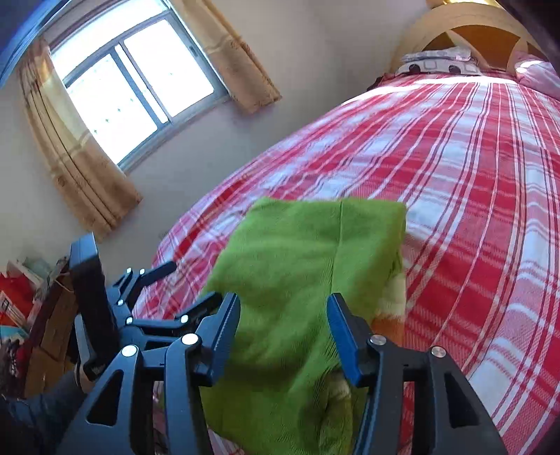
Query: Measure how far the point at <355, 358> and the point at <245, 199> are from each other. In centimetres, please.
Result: 42.6 cm
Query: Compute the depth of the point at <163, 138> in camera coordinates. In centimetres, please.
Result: 113.4 cm
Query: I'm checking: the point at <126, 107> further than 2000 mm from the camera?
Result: nope
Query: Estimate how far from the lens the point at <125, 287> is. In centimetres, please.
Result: 20.2 cm
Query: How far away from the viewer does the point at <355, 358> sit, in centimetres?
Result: 6.9 cm
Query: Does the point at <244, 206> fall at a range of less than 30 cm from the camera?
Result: nope
